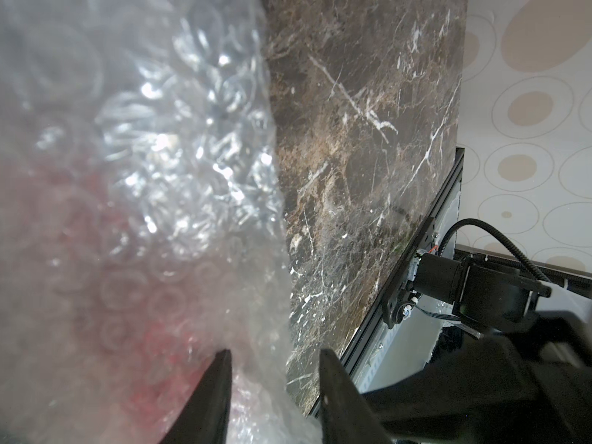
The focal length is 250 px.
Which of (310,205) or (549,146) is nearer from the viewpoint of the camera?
(310,205)

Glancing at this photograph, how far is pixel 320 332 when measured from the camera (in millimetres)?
261

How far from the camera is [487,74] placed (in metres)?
0.492

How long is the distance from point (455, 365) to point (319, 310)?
156mm

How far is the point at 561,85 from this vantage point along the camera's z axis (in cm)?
45.4

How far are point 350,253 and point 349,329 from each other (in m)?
0.099

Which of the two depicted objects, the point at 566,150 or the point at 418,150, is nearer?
the point at 418,150

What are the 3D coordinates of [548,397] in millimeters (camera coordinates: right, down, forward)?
(83, 54, 90)

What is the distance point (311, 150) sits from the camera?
19.4cm

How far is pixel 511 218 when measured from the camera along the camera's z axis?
621 mm

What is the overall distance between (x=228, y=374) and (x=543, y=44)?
631 millimetres

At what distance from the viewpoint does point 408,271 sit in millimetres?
410

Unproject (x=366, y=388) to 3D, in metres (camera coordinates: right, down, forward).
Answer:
(0.106, 0.239, 0.392)

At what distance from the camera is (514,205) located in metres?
0.603

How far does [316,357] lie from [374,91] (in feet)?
0.851

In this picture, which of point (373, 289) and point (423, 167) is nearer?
point (373, 289)

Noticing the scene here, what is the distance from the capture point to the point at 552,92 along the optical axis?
1.523 feet

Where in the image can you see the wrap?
(152,173)
